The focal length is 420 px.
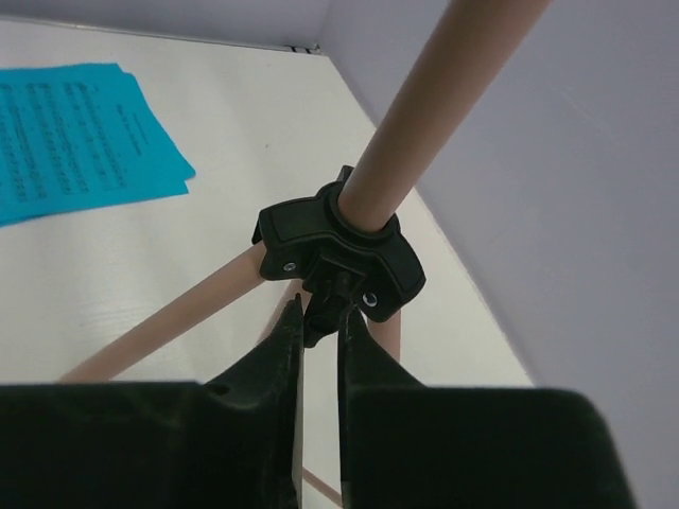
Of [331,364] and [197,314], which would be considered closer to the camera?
[197,314]

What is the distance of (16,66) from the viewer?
1.546 ft

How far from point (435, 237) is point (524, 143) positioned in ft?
0.55

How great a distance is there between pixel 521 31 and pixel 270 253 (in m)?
0.10

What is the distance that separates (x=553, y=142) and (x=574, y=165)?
36 mm

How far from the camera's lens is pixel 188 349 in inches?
14.53

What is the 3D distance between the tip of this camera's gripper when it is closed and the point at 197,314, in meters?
0.05

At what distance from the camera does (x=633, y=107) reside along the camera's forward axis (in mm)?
388

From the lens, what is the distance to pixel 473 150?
54.3 cm

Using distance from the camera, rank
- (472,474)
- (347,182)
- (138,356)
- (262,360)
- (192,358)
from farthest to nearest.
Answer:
(192,358)
(138,356)
(347,182)
(262,360)
(472,474)

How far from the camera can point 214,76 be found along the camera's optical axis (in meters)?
0.60

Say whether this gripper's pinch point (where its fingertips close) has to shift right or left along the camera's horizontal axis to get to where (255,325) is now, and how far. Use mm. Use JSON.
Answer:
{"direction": "left", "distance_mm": 79}

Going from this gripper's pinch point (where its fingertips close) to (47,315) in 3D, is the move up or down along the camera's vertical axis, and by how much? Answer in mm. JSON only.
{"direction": "down", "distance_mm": 29}

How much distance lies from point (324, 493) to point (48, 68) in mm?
556

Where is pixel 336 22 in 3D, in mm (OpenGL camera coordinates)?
(-10, 416, -735)

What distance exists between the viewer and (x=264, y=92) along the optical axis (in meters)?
0.62

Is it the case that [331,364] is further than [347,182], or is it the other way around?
[331,364]

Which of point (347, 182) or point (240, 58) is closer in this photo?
point (347, 182)

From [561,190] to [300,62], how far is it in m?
0.48

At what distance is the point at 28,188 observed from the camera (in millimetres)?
394

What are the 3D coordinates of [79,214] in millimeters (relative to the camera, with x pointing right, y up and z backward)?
(-256, 41, -401)

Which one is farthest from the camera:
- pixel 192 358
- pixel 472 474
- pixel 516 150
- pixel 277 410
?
pixel 516 150

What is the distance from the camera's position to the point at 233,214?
18.56 inches

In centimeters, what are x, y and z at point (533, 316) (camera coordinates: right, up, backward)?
(23.3, -7.3, -50.5)

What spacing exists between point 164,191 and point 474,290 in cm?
40.1

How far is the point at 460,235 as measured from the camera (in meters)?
0.58

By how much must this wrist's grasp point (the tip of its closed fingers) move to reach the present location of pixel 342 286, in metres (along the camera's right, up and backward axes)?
(0.006, 0.009, 0.000)
